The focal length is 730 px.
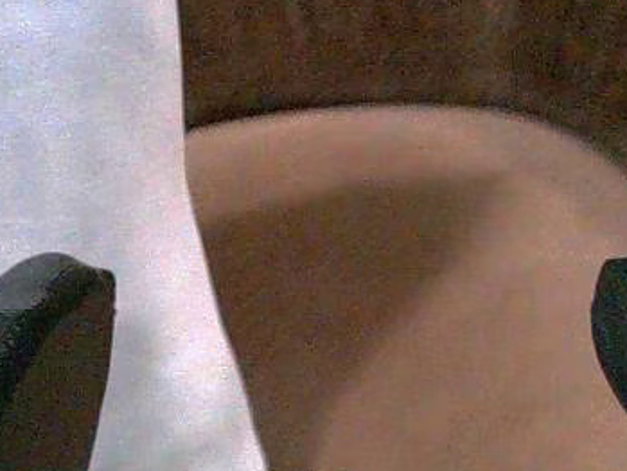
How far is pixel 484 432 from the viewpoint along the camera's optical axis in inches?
16.07

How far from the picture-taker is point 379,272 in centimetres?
49.9

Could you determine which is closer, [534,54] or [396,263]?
[396,263]

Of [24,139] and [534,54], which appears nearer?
[24,139]

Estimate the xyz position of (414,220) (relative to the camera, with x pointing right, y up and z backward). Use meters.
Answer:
(0.074, 0.011, -0.539)

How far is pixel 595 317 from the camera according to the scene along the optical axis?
0.349 feet

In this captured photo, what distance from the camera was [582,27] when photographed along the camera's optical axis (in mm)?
574

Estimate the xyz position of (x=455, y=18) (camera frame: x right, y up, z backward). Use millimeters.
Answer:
(125, 191, -635)

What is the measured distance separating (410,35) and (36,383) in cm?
62.3

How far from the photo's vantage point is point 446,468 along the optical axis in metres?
0.398

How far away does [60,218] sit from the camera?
22.8 centimetres

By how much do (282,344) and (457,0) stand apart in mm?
349

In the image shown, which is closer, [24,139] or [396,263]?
[24,139]

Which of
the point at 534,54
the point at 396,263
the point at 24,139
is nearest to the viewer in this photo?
the point at 24,139

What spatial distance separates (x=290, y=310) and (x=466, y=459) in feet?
0.490

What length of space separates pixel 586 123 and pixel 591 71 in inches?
1.94

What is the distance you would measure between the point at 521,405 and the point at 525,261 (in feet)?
0.380

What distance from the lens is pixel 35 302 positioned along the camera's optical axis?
0.257ft

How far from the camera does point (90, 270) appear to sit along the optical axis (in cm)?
9.3

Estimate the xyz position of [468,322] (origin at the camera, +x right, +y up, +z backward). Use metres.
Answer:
(0.098, -0.055, -0.460)

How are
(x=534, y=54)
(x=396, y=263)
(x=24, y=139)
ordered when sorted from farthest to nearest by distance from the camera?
(x=534, y=54) > (x=396, y=263) > (x=24, y=139)

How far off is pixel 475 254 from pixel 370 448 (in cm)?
16.4

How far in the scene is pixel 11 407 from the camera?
0.218 feet
